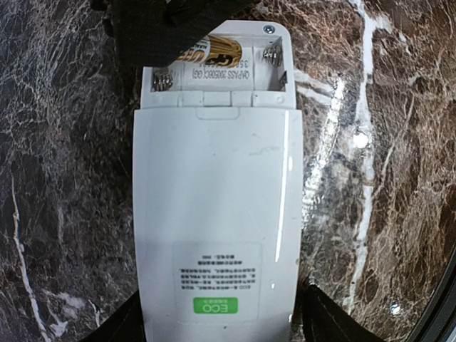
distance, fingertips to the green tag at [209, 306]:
22 mm
